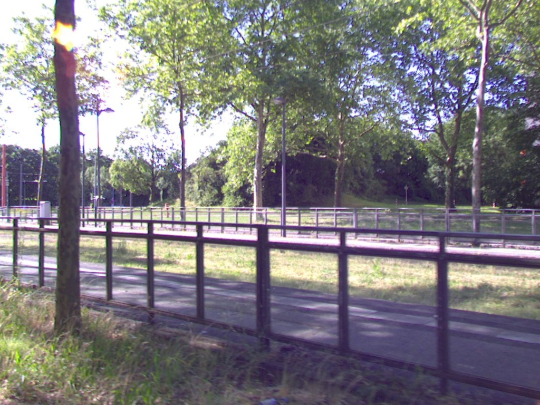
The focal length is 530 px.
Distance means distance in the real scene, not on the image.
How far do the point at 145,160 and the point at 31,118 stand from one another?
122 ft

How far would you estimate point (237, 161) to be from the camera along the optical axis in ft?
143

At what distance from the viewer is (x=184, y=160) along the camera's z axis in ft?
203

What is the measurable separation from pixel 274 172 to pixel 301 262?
125 ft

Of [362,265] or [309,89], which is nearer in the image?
[362,265]

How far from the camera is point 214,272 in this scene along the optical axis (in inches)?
414

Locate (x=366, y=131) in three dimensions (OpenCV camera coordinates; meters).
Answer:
(8.02, -5.78, 43.98)

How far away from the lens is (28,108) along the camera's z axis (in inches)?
1030

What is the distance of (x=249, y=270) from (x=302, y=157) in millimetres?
39691

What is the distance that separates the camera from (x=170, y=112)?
125ft

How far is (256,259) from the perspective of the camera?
1300cm

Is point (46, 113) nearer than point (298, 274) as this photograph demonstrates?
No

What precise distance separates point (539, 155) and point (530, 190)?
2535 millimetres

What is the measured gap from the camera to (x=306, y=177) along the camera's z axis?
49436 millimetres

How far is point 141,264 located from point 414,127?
30844mm

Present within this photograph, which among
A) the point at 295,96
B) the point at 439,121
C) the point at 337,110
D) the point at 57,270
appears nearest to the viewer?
the point at 57,270

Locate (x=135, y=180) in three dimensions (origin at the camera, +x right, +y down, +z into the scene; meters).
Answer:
(-16.61, -2.72, 64.75)

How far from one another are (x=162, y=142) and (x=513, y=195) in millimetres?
42498

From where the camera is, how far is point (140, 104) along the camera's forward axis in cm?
3562

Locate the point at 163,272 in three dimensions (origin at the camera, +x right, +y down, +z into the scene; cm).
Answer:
(-210, 134, 1040)

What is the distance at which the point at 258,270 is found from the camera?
10814 mm

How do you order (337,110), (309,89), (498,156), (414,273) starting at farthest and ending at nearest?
1. (498,156)
2. (337,110)
3. (309,89)
4. (414,273)

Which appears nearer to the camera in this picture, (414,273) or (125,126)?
(414,273)
